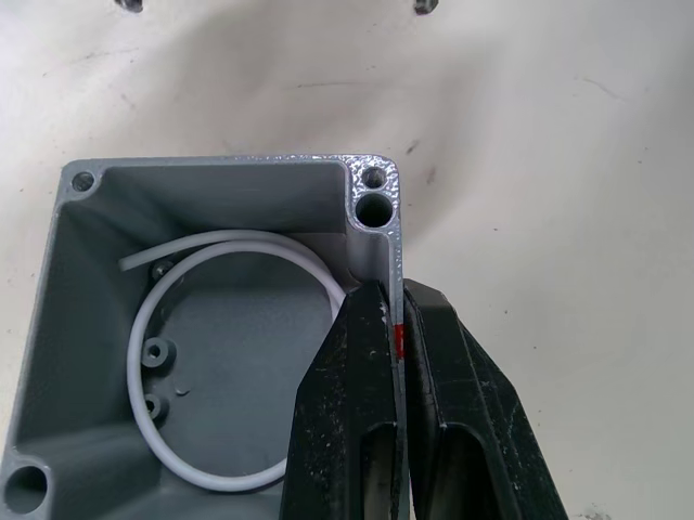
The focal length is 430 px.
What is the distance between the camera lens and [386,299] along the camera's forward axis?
8.5 cm

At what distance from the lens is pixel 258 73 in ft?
0.482

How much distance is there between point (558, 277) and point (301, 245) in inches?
2.86

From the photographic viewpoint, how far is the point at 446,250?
0.124m

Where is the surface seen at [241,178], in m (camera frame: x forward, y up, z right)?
(0.091, 0.017, -0.023)

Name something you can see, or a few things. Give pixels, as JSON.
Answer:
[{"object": "loose white ring", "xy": [135, 356]}]

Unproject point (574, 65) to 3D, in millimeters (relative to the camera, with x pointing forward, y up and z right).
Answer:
(142, 64, 75)

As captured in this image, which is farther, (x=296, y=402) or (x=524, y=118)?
(x=524, y=118)

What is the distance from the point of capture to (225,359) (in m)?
0.112

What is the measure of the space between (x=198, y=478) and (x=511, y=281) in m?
0.096

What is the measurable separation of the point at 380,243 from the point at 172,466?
0.240 feet

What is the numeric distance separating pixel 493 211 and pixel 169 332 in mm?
98

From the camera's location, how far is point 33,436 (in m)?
0.080

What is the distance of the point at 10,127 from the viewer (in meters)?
0.146

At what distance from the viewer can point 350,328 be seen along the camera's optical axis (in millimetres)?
73

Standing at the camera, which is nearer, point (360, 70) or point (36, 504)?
point (36, 504)

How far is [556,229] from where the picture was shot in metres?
0.124

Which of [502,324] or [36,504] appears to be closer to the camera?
[36,504]
